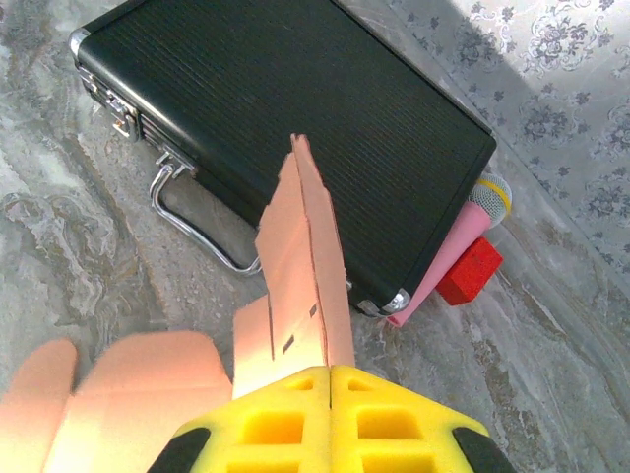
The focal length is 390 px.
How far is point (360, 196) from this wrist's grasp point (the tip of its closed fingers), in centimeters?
20.5

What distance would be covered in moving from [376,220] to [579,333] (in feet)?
0.912

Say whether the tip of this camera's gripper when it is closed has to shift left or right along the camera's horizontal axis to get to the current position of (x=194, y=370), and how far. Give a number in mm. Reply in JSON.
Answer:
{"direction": "left", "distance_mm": 89}

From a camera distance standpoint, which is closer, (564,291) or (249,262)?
(249,262)

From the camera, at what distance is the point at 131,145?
30.9 centimetres

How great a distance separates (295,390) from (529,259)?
1.318ft

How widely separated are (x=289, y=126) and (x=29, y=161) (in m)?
0.194

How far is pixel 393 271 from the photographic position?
27.4 centimetres

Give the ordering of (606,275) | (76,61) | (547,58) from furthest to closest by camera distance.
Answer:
1. (606,275)
2. (547,58)
3. (76,61)

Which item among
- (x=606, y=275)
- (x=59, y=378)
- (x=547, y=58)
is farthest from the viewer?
(x=606, y=275)

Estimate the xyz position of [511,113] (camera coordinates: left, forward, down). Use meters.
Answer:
(-0.224, 0.448, -0.144)

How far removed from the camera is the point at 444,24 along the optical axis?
0.447m

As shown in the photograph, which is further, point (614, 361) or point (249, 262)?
point (614, 361)

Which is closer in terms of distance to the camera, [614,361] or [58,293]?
[58,293]

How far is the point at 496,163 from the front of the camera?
43.2 centimetres

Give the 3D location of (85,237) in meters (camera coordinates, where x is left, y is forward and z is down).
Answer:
(0.170, 0.278, 0.001)

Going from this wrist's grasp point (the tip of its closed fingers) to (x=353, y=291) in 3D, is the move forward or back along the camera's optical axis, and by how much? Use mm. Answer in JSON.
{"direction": "forward", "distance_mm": 188}

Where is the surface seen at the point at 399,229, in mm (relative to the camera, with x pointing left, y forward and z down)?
(-59, 286, -6)

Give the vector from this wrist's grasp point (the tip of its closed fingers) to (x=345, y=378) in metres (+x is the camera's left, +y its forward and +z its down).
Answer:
(-0.004, -0.014, -0.006)

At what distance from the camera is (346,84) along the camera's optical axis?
0.314 metres

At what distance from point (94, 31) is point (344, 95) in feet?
0.597

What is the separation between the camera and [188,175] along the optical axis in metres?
0.308

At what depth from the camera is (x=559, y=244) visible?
1.402 feet

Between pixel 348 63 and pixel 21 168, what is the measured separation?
0.264 metres

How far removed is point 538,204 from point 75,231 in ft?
1.497

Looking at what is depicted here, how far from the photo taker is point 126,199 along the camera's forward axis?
29.5 cm

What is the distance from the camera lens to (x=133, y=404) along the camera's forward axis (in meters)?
0.249
